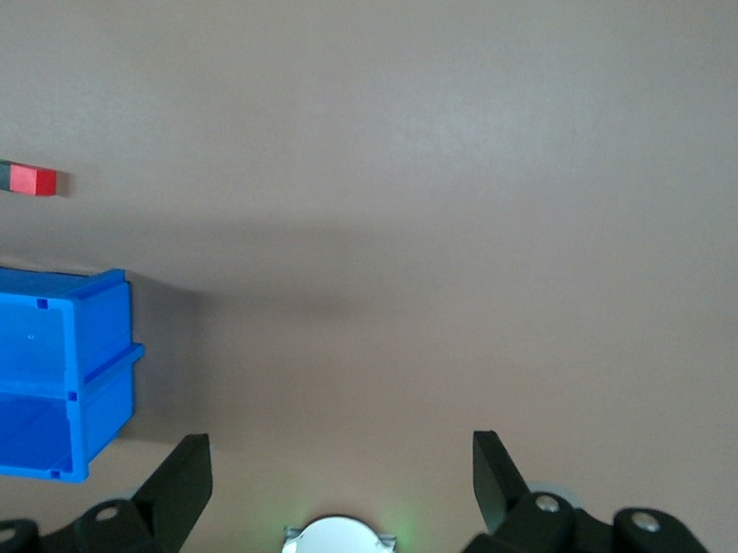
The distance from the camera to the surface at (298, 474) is 72.7 centimeters.
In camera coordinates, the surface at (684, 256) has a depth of 60.2 centimeters.
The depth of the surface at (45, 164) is 62.8 centimeters.
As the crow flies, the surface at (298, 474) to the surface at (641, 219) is 64.0 centimeters.
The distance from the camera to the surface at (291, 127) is 59.5 centimeters.
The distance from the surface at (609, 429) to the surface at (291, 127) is 64.1 centimeters.
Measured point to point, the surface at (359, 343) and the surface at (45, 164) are 51.7 centimeters apart.
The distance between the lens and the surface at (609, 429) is 67.1 centimeters.
